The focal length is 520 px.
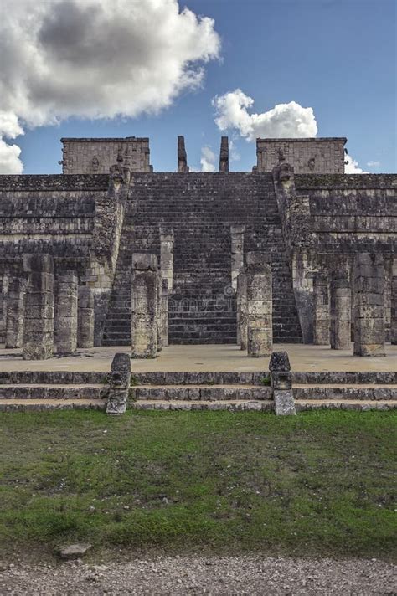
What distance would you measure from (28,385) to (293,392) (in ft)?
14.7

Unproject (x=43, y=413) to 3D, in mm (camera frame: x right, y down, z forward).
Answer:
(-2366, 1763, 7980)

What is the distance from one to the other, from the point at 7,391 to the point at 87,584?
5608mm

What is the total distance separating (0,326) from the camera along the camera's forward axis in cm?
1938

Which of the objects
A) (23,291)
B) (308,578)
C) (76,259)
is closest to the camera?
(308,578)

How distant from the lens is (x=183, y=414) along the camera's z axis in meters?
7.80

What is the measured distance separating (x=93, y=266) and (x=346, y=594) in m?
16.3

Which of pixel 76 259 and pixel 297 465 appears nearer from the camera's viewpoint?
pixel 297 465

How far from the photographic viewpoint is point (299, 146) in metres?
34.3

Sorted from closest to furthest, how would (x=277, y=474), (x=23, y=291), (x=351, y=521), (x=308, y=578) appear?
(x=308, y=578) → (x=351, y=521) → (x=277, y=474) → (x=23, y=291)

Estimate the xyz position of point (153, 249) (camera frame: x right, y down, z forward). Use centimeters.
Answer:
(-176, -189, 2050)

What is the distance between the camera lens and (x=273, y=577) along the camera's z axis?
375cm

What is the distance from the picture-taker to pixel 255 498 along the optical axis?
491cm

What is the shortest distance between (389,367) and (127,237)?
13941 mm

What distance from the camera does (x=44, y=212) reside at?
931 inches

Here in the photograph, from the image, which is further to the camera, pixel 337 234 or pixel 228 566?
pixel 337 234

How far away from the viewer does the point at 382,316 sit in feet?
41.2

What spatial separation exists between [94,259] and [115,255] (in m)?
1.38

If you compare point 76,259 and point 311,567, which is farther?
point 76,259

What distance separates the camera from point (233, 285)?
19078 mm

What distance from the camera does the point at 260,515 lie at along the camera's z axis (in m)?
4.58

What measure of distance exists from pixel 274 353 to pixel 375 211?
1679 centimetres

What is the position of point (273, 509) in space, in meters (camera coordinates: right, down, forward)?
(0.67, 1.90, 4.69)
